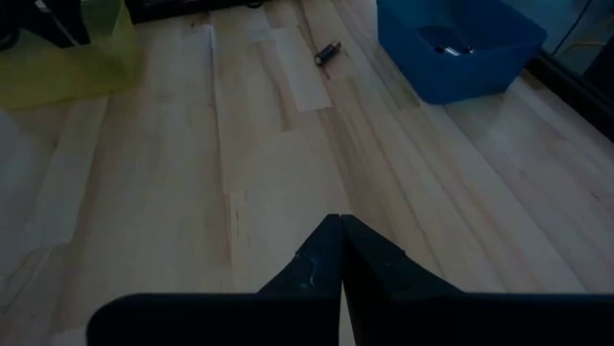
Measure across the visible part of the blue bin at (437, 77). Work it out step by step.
Physical size ≈ 16.4 cm
Opposite edges: (388, 52), (536, 52)
Size in pixels = 536 - 388 = 148 px
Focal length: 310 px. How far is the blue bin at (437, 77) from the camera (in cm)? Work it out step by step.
Distance = focal length · physical size / size in pixels = 310 · 16.4 / 148 = 34.4 cm
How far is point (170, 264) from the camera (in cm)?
25.5
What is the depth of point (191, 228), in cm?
27.5
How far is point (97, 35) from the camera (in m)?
0.463
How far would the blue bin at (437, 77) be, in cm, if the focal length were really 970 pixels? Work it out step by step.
Distance = focal length · physical size / size in pixels = 970 · 16.4 / 148 = 107.5 cm
